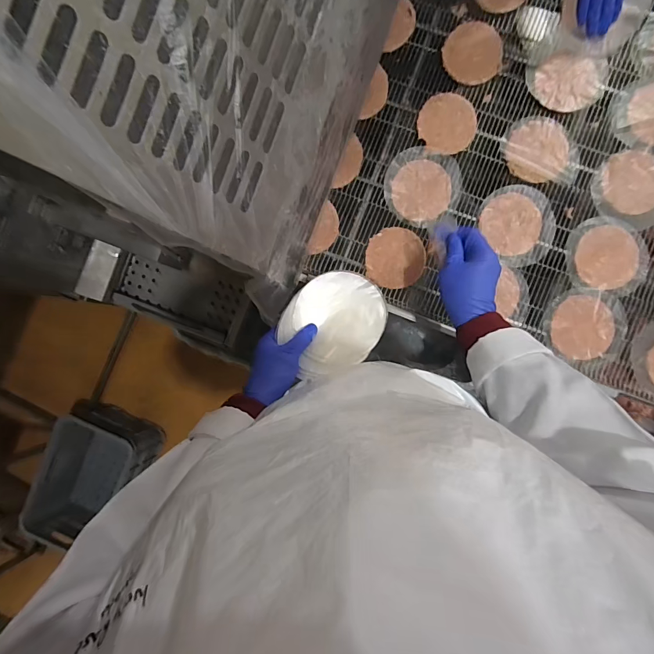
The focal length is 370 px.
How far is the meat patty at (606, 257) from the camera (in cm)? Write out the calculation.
Opposite edges: (606, 224), (606, 290)
Physical size ≈ 10.0 cm
Apparent size = 290 − 224 = 66 px
Distance = focal length × physical size / apparent size = 370 × 10.0 / 66 = 56.1 cm
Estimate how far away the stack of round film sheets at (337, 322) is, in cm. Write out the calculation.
Opposite edges: (276, 325), (386, 325)
Physical size ≈ 14.8 cm
Apparent size = 386 − 276 = 110 px
Distance = focal length × physical size / apparent size = 370 × 14.8 / 110 = 49.8 cm
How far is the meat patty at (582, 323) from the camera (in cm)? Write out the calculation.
Opposite edges: (581, 293), (581, 361)
Physical size ≈ 10.1 cm
Apparent size = 361 − 293 = 68 px
Distance = focal length × physical size / apparent size = 370 × 10.1 / 68 = 55.0 cm
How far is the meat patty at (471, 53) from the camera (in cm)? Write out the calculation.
Opposite edges: (471, 21), (471, 86)
Physical size ≈ 10.1 cm
Apparent size = 86 − 21 = 65 px
Distance = focal length × physical size / apparent size = 370 × 10.1 / 65 = 57.5 cm
